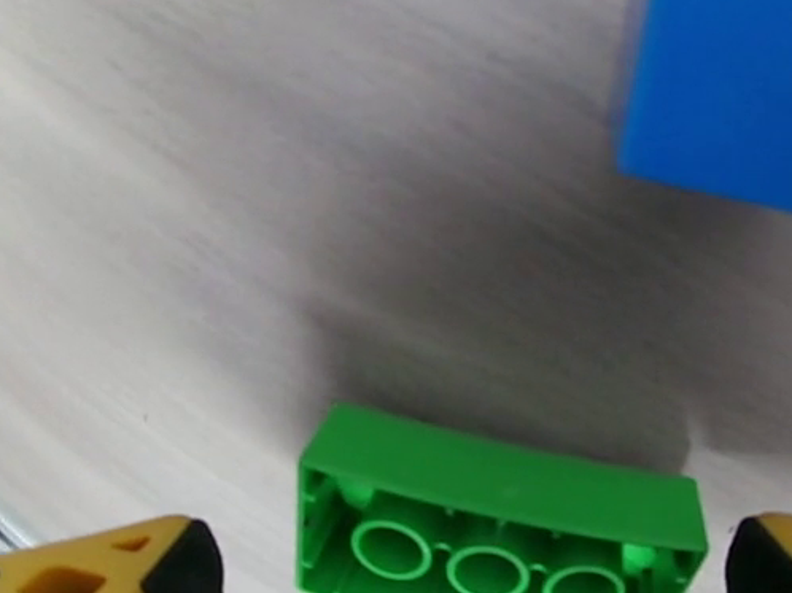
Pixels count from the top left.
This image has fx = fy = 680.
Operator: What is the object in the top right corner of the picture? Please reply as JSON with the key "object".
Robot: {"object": "a smooth blue object with straight edges, only partly in view"}
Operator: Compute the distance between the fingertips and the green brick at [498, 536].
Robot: 0.5 cm
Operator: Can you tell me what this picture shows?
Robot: A green toy building brick lies with its hollow underside showing on a pale, streaky surface, between two orange-and-black gripper fingers, with part of a blue object in the upper corner.
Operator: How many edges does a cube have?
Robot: A cube has 12 edges.
